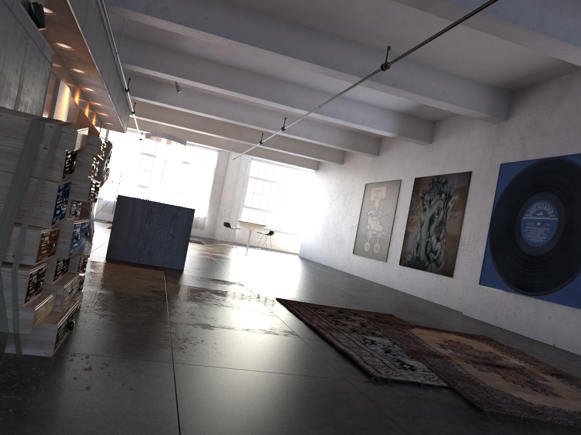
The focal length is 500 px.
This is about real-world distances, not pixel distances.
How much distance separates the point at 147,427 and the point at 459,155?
30.8ft

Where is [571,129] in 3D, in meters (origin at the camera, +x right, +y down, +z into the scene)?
(3.75, -1.43, 7.26)

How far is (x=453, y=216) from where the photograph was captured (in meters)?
10.2

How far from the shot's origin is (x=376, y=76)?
7.97m

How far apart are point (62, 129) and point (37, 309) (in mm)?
953

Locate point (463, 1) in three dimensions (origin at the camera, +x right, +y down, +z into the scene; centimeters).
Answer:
(154, -231, 511)

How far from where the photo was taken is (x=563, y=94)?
7.55 meters

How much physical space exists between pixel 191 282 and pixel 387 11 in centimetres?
438

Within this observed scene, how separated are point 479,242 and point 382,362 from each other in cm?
556

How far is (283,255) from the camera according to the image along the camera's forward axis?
18.2 meters

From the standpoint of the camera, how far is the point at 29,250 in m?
2.45

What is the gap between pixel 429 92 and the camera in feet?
27.1

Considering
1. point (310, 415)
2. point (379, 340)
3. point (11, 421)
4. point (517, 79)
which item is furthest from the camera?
point (517, 79)

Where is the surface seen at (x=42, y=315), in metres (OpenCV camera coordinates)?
(-1.40, 0.45, 2.62)

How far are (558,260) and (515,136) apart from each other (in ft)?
7.99

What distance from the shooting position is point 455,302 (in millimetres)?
9532

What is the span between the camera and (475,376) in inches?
155

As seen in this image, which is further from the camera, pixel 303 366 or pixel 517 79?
pixel 517 79

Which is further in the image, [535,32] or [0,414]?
[535,32]

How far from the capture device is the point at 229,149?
18769mm

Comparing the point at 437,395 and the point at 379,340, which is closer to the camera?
the point at 437,395

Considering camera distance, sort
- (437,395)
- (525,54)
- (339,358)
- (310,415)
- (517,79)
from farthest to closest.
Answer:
(517,79)
(525,54)
(339,358)
(437,395)
(310,415)

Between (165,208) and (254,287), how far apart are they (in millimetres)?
1865
